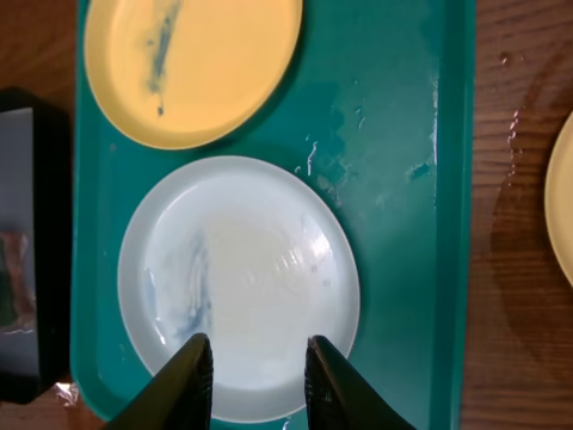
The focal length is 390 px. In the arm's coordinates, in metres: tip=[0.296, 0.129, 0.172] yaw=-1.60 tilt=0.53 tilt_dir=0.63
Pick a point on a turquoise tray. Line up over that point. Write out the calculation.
Turquoise tray: at (370, 100)
Going straight down, the gripper lands at: (346, 263)
Error right in the image ≈ 0.014 m
Error up in the image ≈ 0.107 m
Image right, in the arm's axes = (cos(yaw), sin(yaw)) = (cos(-1.60), sin(-1.60)) = (-0.029, -1.000)
Image up, in the arm's axes = (-sin(yaw), cos(yaw)) = (1.000, -0.029)
Move = error right · image right + error up · image up = 0.014 · (-0.029, -1.000) + 0.107 · (1.000, -0.029) = (0.107, -0.017) m
Goal = tip + move = (0.296, 0.129) + (0.107, -0.017) = (0.403, 0.112) m
Length of the move = √(0.107² + (-0.017)²) = 0.108 m
Lined up to begin with (within 0.02 m)? 0.108 ≥ 0.02, so no
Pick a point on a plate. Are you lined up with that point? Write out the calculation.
Plate: at (186, 59)
Going straight down, the gripper lands at: (346, 263)
Error right in the image ≈ -0.125 m
Error up in the image ≈ 0.152 m
Image right, in the arm's axes = (cos(yaw), sin(yaw)) = (cos(-1.60), sin(-1.60)) = (-0.029, -1.000)
Image up, in the arm's axes = (-sin(yaw), cos(yaw)) = (1.000, -0.029)
Move = error right · image right + error up · image up = -0.125 · (-0.029, -1.000) + 0.152 · (1.000, -0.029) = (0.156, 0.121) m
Goal = tip + move = (0.296, 0.129) + (0.156, 0.121) = (0.452, 0.250) m
Length of the move = √(0.156² + 0.121²) = 0.197 m
Lined up (within 0.02 m)? 0.197 ≥ 0.02, so no
